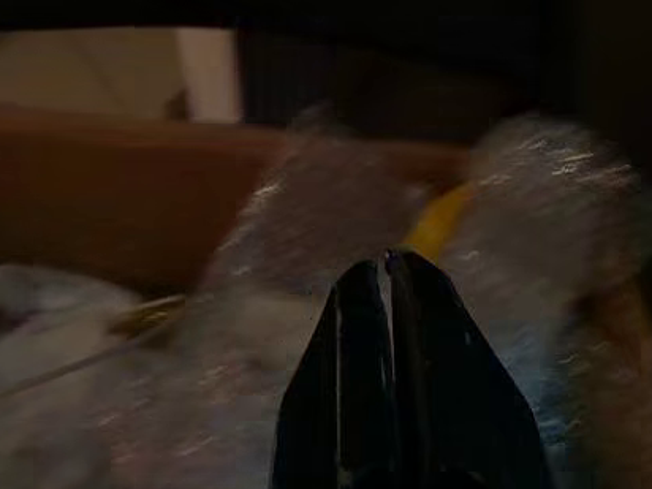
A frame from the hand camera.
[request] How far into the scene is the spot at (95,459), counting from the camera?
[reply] 307 mm
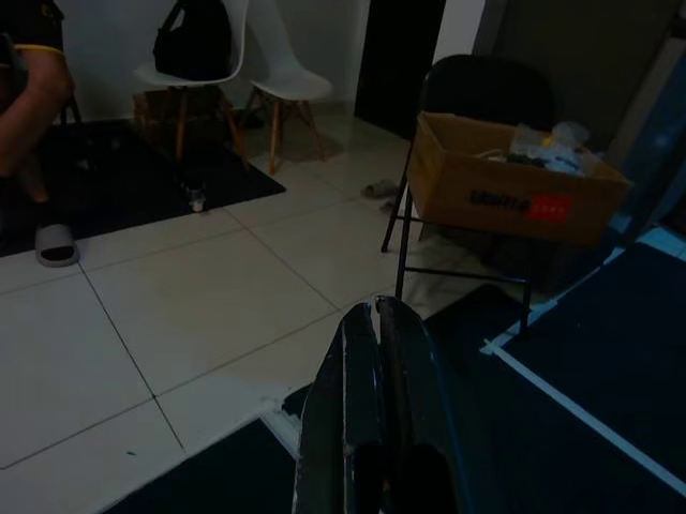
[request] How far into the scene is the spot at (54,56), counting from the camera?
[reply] 1166 mm
